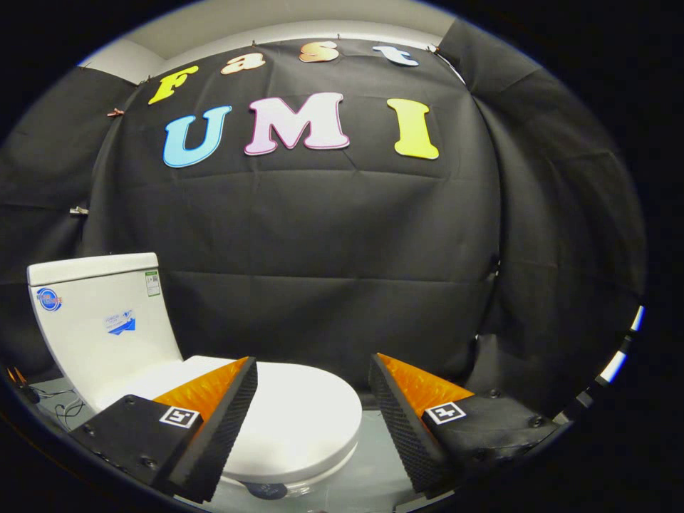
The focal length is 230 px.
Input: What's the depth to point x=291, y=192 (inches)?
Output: Roughly 26.8 inches.
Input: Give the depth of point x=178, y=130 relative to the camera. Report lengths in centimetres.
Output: Around 62.1 centimetres.
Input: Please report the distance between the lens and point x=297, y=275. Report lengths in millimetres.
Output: Point x=297, y=275 sits about 710 millimetres away.
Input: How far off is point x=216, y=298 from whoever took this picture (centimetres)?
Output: Roughly 70.9 centimetres from the viewpoint.
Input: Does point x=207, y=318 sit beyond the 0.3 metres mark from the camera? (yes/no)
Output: yes
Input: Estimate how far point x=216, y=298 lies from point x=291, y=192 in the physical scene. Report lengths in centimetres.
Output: Estimated: 49.0 centimetres.
